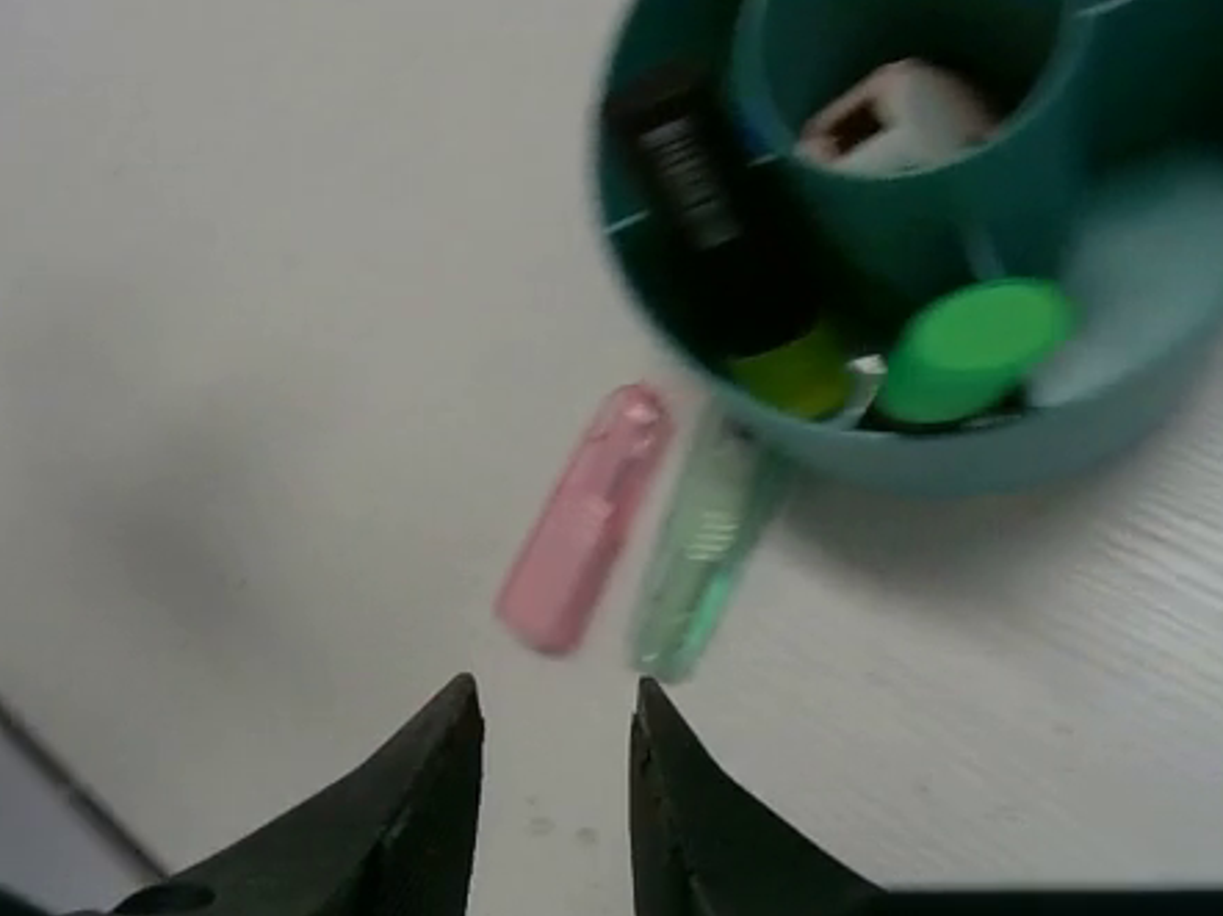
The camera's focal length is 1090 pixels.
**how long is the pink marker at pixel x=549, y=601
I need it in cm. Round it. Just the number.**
9

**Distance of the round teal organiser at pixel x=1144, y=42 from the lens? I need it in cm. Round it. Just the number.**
22

